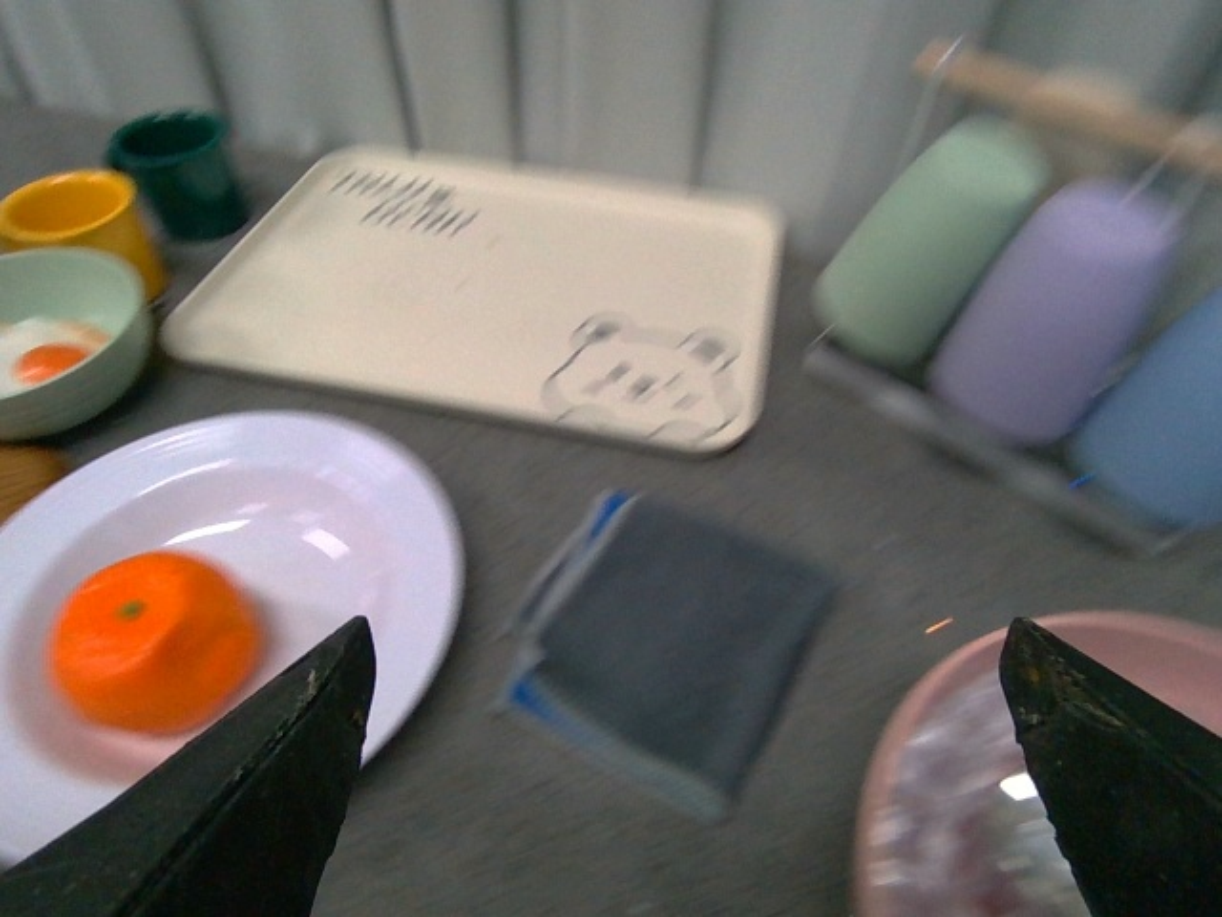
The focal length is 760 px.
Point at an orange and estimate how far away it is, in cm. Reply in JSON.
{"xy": [155, 639], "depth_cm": 28.8}
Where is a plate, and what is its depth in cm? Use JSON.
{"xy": [329, 520], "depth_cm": 38.9}
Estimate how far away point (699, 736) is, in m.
0.316
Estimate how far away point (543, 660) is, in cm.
33.9
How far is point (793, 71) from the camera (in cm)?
50.3
